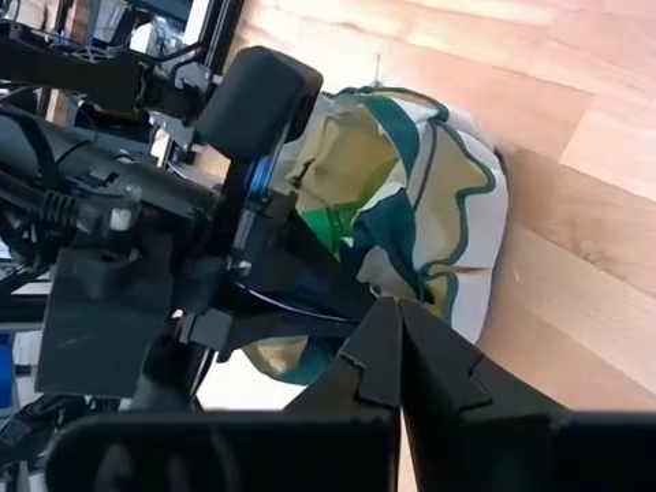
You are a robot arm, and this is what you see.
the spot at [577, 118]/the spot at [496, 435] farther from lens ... the spot at [577, 118]
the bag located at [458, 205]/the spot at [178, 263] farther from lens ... the bag located at [458, 205]
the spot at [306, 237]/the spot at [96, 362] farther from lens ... the spot at [306, 237]
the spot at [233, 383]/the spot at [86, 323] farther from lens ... the spot at [233, 383]
